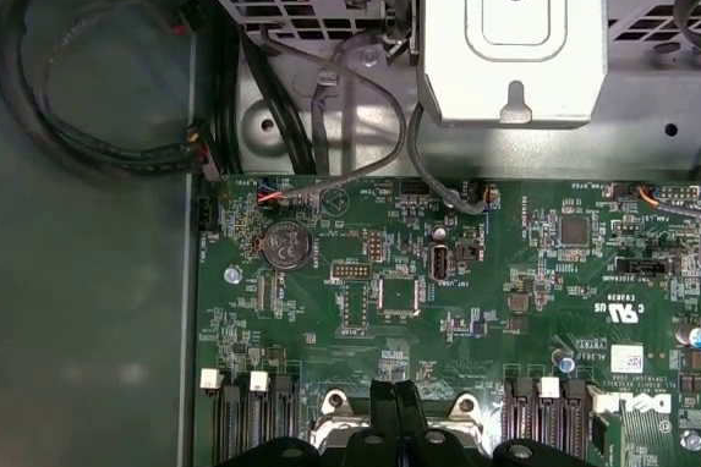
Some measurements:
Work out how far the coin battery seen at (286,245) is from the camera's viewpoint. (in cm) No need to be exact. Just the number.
21

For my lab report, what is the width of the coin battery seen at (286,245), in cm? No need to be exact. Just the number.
2

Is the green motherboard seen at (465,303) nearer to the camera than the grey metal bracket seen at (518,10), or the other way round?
grey metal bracket

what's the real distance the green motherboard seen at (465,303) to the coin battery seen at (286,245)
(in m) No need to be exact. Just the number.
0.08

